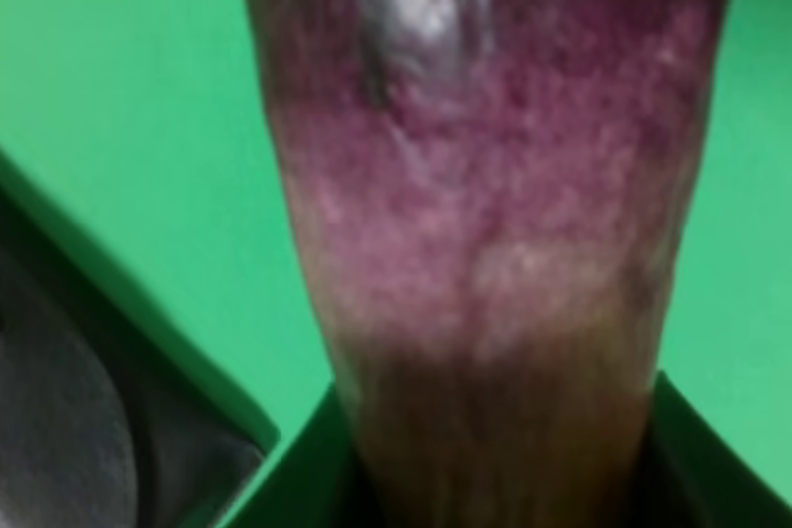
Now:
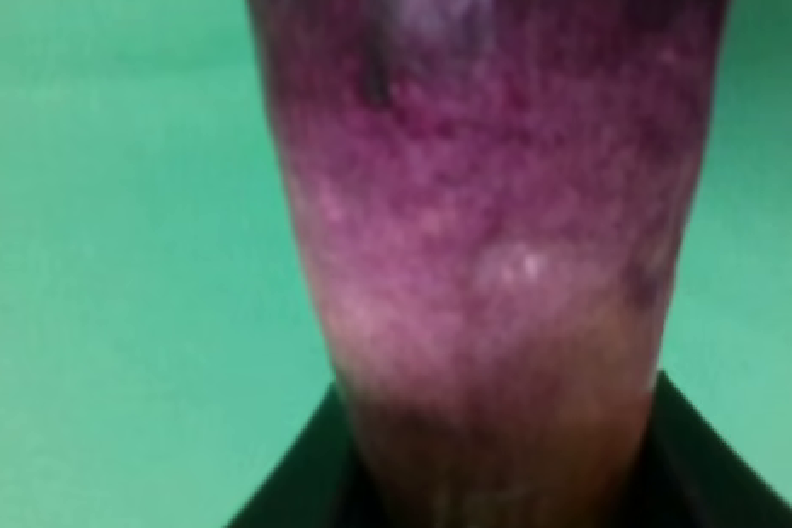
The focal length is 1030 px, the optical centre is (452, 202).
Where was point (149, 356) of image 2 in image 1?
hidden
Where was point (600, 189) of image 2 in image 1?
moved
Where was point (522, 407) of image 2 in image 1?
moved
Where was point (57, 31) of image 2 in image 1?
out of view
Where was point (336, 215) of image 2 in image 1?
moved
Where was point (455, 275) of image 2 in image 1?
moved
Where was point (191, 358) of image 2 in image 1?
hidden
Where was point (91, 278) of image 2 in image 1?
out of view
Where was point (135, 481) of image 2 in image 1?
hidden
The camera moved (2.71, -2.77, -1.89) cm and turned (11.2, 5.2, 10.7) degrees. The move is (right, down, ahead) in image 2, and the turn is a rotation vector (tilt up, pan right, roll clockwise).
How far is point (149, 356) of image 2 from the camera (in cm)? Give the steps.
Match in image 1: hidden, so can't triangulate
Depth by eye ≈ 29.8 cm
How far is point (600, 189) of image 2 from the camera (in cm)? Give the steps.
Match in image 1: it moved, so can't triangulate
Depth by eye ≈ 7.4 cm
